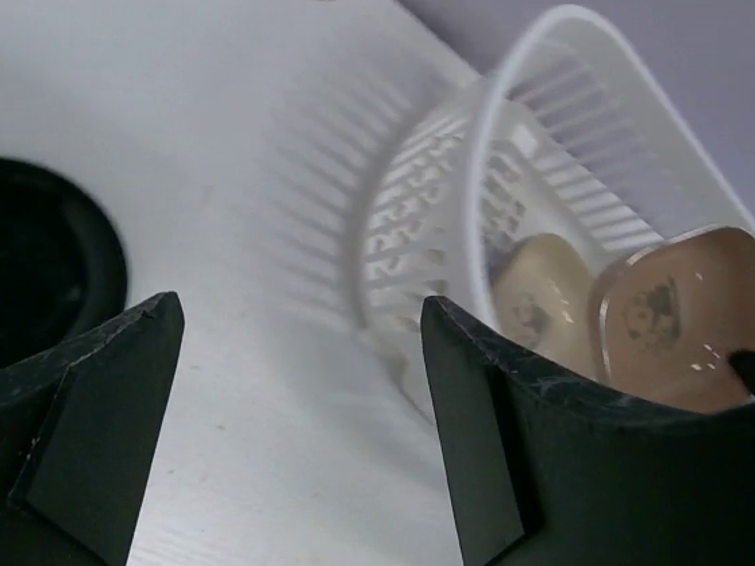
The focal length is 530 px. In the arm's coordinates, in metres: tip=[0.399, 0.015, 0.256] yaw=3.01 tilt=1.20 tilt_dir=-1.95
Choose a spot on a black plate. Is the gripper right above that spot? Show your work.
Black plate: at (11, 268)
Where the gripper would land: (118, 345)
Gap right in the image ~ -0.068 m
Gap up in the image ~ 0.043 m
Image right, in the arm's axes = (cos(yaw), sin(yaw)) = (cos(3.01), sin(3.01)) = (-0.991, 0.131)
Image up, in the arm's axes = (-sin(yaw), cos(yaw)) = (-0.131, -0.991)
Move = gap right * image right + gap up * image up = -0.068 * (-0.991, 0.131) + 0.043 * (-0.131, -0.991) = (0.062, -0.052) m
New position = tip + move = (0.399, 0.015) + (0.062, -0.052) = (0.461, -0.037) m
Distance to move = sqrt(0.062**2 + (-0.052)**2) = 0.081 m
Lined up (within 0.02 m)? 0.081 >= 0.02, so no
